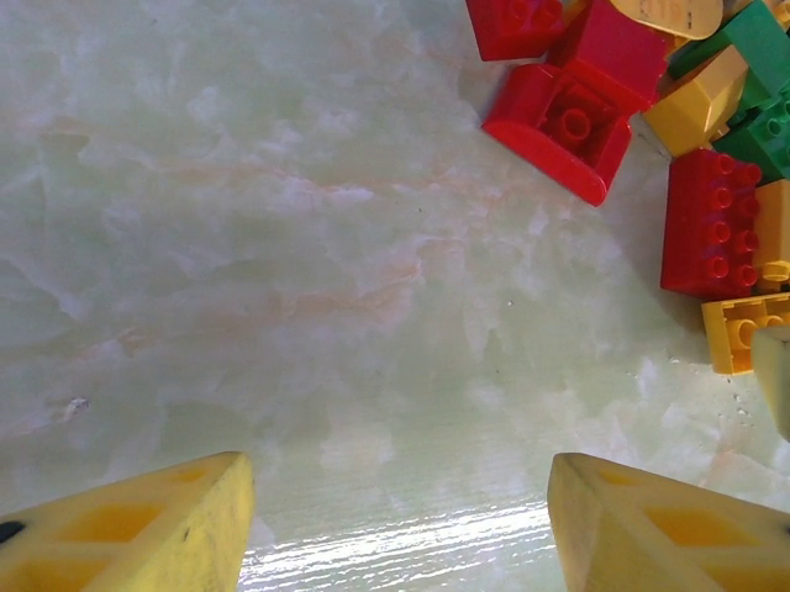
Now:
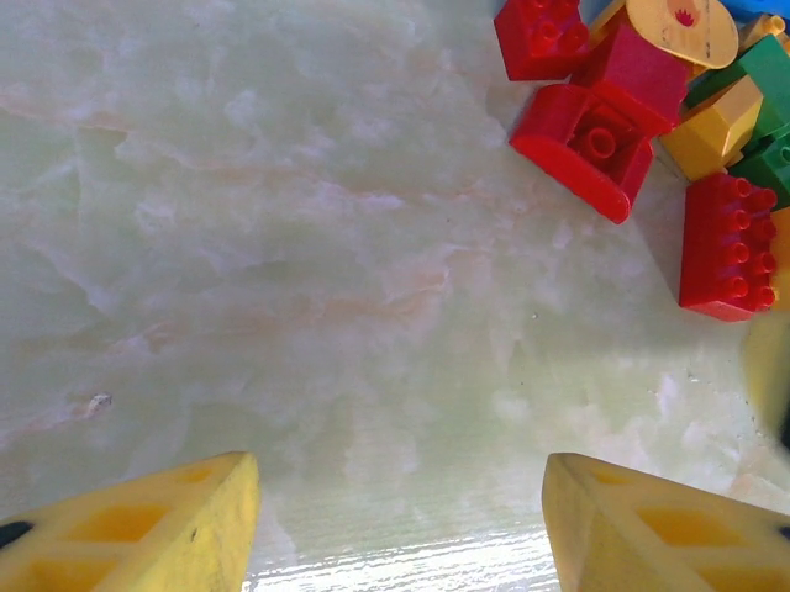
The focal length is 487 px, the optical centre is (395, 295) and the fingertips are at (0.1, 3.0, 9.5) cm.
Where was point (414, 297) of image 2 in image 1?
[386, 290]
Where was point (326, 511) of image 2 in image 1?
[303, 502]
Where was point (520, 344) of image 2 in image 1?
[495, 332]
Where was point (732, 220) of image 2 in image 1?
[714, 198]
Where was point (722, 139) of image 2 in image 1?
[704, 114]
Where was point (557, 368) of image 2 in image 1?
[533, 354]
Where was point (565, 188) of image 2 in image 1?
[540, 171]
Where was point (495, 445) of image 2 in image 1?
[471, 433]
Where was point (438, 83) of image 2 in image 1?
[408, 68]
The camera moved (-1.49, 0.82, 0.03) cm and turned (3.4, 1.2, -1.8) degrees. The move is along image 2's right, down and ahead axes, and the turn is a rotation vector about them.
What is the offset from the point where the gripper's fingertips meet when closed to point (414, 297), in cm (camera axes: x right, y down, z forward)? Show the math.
In image 1: (386, 290)
Lens distortion: small
Without the rotation = (386, 290) rotated by (-3.4, -1.2, 1.8) degrees = (375, 318)
Shift in x = 375 − 414 = -39 px
Pixels from centre = 375 − 395 = -20 px
Depth = (focal length × move right − pixels from centre × move ahead) ÷ shift = (487 × (-1.49) − (-20) × 0.03) ÷ (-39) = (-725.63 − (-0.6)) ÷ (-39) = -725.03 ÷ (-39) = 18.6 cm
Right of the camera = (x − centre x) × depth ÷ focal length = (414 − 395) × 18.6 ÷ 487 = 0.7 cm
Down from the camera = (y − centre y) × depth ÷ focal length = (297 − 295) × 18.6 ÷ 487 = 0.1 cm
From the fingertips = (right, down, depth) − fingertips = (0.7, 0.1, 18.6) − (0.1, 3.0, 9.5) = (0.6, -2.9, 9.1) cm
Between the fingers? no
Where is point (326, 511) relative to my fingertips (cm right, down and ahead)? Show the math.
In image 1: (303, 502)
Lens distortion: small
Without the rotation = (303, 502) rotated by (-3.4, -1.2, 1.8) degrees = (283, 535)
Shift in x = 283 − 326 = -43 px
Pixels from centre = 283 − 395 = -112 px
Depth = (focal length × move right − pixels from centre × move ahead) ÷ shift = (487 × (-1.49) − (-112) × 0.03) ÷ (-43) = (-725.63 − (-3.36)) ÷ (-43) = -722.27 ÷ (-43) = 16.8 cm
Right of the camera = (x − centre x) × depth ÷ focal length = (326 − 395) × 16.8 ÷ 487 = -2.4 cm
Down from the camera = (y − centre y) × depth ÷ focal length = (511 − 295) × 16.8 ÷ 487 = 7.5 cm
From the fingertips = (right, down, depth) − fingertips = (-2.4, 7.5, 16.8) − (0.1, 3.0, 9.5) = (-2.5, 4.5, 7.3) cm
Between the fingers? no
